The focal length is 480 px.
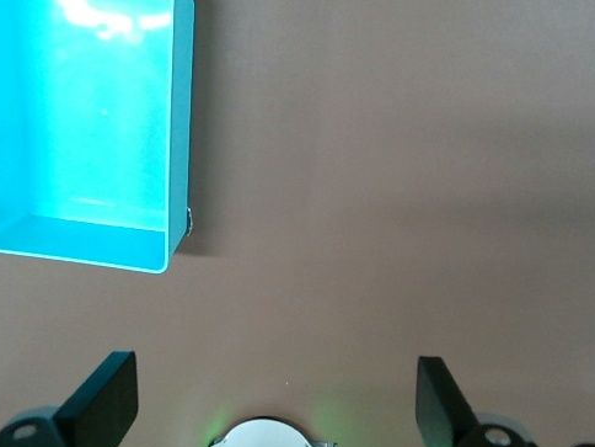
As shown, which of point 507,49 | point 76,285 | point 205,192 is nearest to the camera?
point 507,49

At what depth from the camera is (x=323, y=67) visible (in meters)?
0.561

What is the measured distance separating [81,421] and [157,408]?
69.2cm

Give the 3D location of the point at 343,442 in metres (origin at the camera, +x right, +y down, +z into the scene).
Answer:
(0.071, 0.335, 0.741)

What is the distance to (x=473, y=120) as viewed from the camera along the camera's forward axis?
56.7 cm

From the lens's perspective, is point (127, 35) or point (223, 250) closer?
point (127, 35)

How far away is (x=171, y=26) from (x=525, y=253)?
508 mm

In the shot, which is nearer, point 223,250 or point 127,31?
point 127,31

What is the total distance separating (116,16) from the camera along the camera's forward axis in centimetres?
56.2

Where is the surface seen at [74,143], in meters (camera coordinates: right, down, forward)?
(-0.290, -0.104, 0.619)

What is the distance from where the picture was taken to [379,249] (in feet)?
2.072

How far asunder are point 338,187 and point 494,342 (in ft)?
1.025

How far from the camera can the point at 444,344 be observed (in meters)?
0.671

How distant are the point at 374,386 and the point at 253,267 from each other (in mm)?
251

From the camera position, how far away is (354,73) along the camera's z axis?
0.560 m

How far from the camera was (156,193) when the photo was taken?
0.633 meters

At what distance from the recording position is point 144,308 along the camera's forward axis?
69.1 centimetres

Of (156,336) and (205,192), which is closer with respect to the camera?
(205,192)

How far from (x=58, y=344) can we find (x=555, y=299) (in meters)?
0.714

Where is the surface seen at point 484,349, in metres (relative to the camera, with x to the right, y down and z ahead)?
(0.263, 0.176, 0.669)

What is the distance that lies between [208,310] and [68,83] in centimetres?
35.2

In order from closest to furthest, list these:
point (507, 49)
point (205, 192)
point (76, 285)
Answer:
point (507, 49), point (205, 192), point (76, 285)

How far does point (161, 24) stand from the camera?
1.838ft
